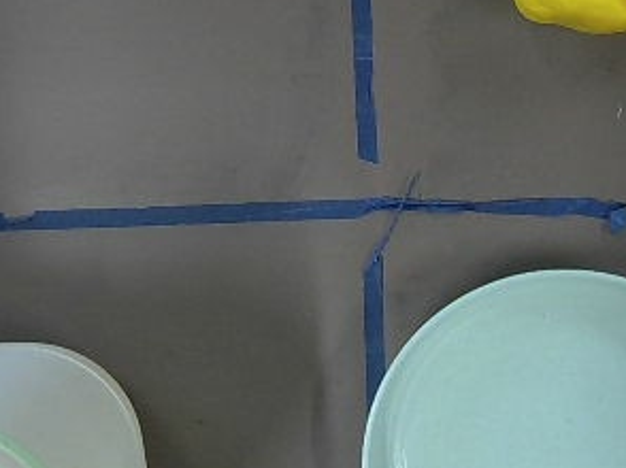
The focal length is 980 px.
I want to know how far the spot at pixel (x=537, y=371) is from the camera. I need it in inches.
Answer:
19.9
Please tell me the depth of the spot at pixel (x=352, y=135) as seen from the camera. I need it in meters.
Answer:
0.502
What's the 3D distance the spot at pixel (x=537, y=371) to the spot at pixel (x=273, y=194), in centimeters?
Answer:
16.2
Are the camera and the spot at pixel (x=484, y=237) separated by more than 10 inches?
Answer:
Yes.
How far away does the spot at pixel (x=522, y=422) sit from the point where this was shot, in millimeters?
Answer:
511
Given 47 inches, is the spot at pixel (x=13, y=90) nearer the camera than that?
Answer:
Yes.
